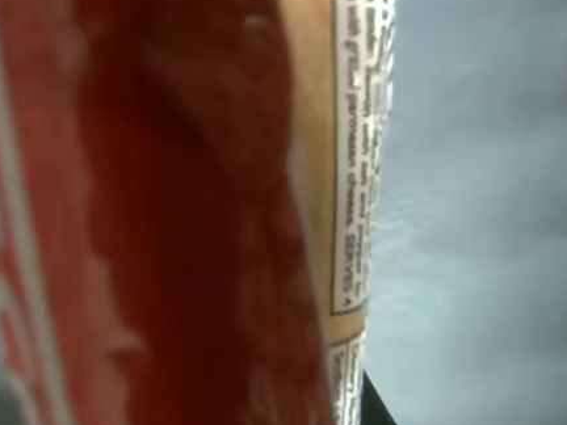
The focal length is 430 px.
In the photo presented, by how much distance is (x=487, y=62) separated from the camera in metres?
0.17

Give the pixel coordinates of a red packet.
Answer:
[166,217]

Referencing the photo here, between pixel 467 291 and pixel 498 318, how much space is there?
1.6cm

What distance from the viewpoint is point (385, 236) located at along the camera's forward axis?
16.7cm

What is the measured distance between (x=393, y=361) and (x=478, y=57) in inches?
4.70

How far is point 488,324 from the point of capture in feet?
0.56

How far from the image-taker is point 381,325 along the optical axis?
0.17 meters

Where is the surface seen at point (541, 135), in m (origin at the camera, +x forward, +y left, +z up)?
(0.167, -0.095, 0.028)

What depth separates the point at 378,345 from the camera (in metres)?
0.17

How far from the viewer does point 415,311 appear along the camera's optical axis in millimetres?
169

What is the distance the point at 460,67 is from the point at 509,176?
45mm

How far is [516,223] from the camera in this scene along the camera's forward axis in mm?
168

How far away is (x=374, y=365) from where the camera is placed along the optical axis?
0.556 feet

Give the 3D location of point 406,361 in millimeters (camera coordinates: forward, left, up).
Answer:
(169, -47, -58)

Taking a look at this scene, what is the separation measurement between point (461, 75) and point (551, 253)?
76mm
